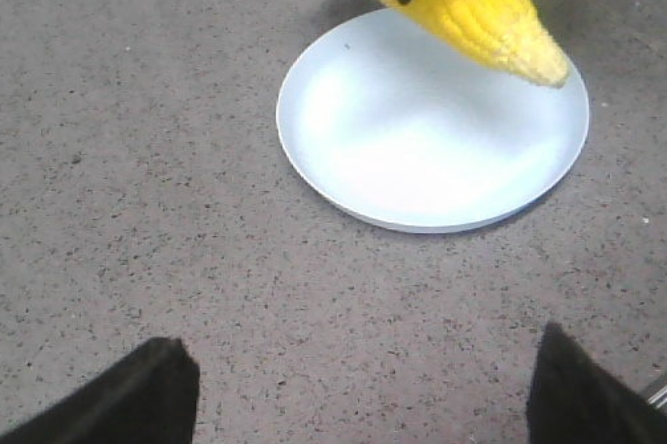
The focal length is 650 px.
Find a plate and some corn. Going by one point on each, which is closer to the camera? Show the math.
Plate: pixel (422, 141), depth ≈ 38.9 cm
Corn: pixel (472, 5), depth ≈ 31.9 cm
Compare the depths: 31.9 < 38.9
Closer: corn
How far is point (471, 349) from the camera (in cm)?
31.7
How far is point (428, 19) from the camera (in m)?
0.33
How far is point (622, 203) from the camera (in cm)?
36.1
